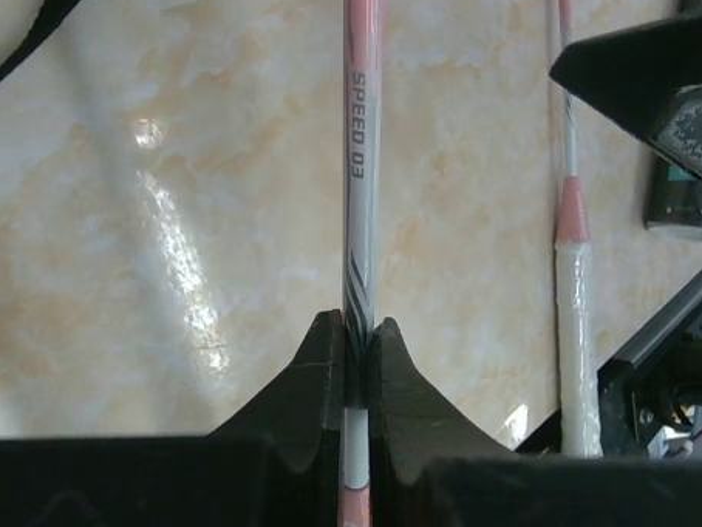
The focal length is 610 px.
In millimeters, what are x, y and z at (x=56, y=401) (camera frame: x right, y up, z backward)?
(-105, -49, -215)

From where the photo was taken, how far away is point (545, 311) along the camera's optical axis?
16.70 inches

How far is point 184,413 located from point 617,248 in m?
0.38

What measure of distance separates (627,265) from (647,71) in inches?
13.19

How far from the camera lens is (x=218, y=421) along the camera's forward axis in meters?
0.26

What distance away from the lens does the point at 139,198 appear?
0.23m

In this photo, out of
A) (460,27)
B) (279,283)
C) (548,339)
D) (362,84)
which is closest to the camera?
(362,84)

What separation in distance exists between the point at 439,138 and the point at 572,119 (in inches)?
5.50

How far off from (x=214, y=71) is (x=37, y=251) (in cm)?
9.7

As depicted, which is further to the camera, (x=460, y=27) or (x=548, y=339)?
(x=548, y=339)

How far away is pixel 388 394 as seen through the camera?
0.311 ft

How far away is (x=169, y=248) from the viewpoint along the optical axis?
0.779ft

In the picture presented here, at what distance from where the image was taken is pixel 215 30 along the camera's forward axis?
0.24 m

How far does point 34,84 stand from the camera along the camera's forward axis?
0.657 feet

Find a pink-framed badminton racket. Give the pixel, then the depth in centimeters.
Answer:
(356, 116), 10.5 centimeters

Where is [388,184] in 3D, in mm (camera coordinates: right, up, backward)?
(20, 41, -312)

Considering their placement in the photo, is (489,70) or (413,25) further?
(489,70)

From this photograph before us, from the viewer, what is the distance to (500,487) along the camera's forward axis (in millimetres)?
33
